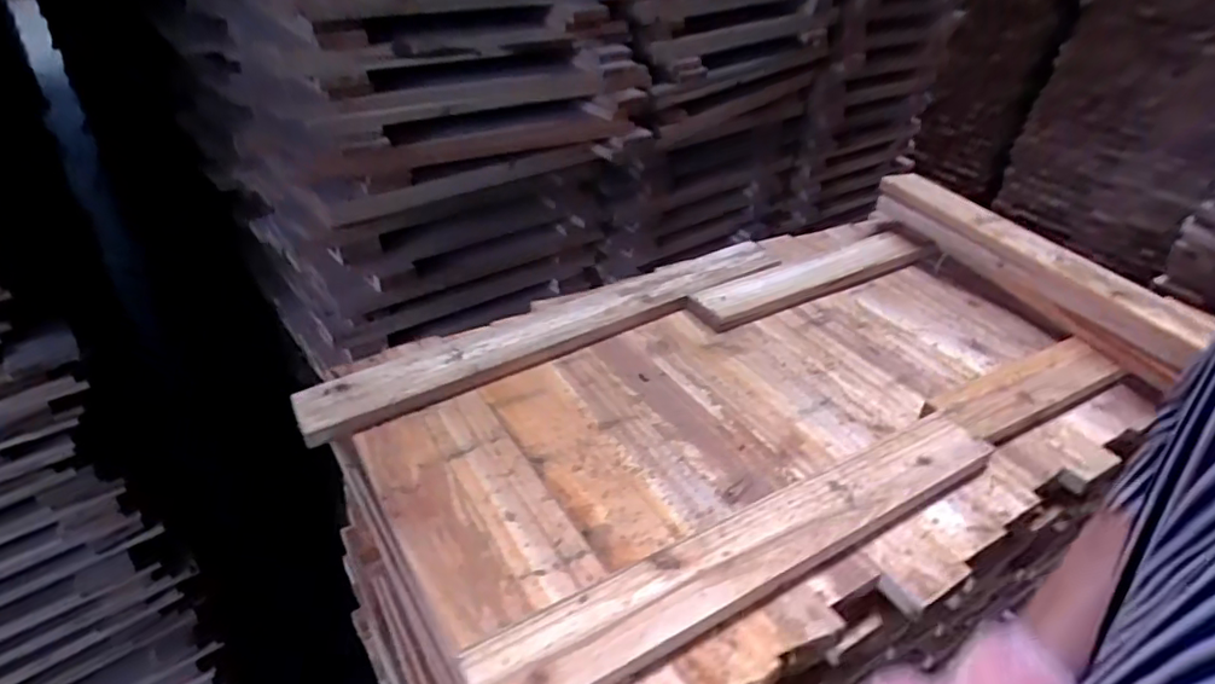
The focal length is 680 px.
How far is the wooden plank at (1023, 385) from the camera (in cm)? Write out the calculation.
Endpoints: (922, 415), (1124, 373)
True size ≈ 21.4 cm
Size in pixels = √((1124 − 922)² + (415 − 373)²) = 206 px
Distance = focal length × true size ÷ size in pixels = 680 × 21.4 ÷ 206 = 70.6 cm
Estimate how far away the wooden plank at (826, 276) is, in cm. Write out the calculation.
Endpoints: (697, 317), (911, 242)
True size ≈ 29.3 cm
Size in pixels = √((911 − 697)² + (317 − 242)²) = 227 px
Distance = focal length × true size ÷ size in pixels = 680 × 29.3 ÷ 227 = 87.8 cm
